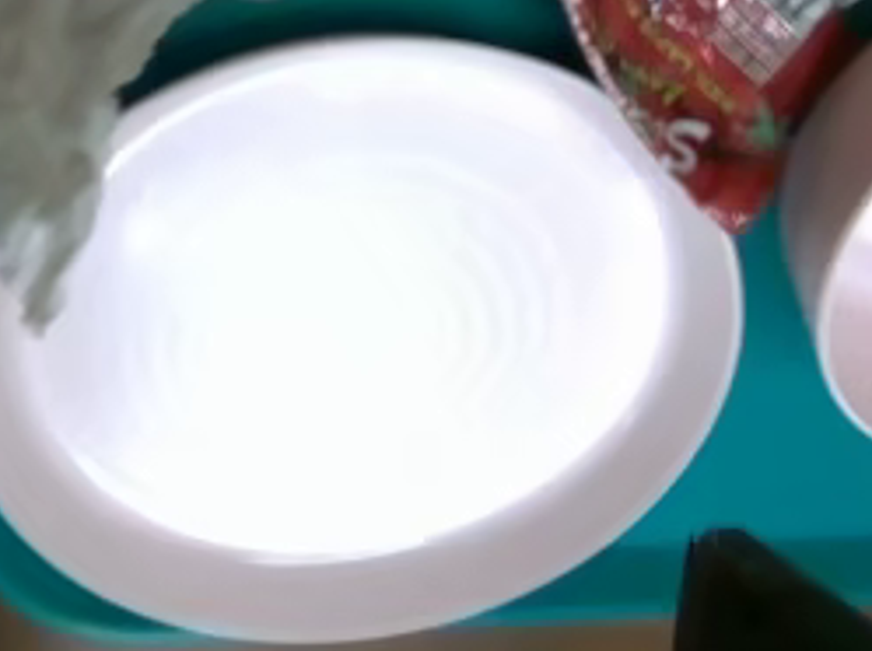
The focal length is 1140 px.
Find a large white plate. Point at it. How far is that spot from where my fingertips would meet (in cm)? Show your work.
Where the fingertips would meet: pixel (319, 572), depth ≈ 9.5 cm
Large white plate: pixel (344, 341), depth ≈ 29.3 cm
Forward = object depth − fingertip depth = 29.3 − 9.5 = 19.8 cm
Right of the fingertips ≈ 0.5 cm
Down from the fingertips ≈ 1.0 cm
Total distance = √(forward² + right² + down²) = √(19.8² + 0.5² + 1.0²) = 19.8 cm
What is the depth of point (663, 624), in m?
0.374
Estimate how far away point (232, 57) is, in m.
0.248
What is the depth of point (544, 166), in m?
0.268
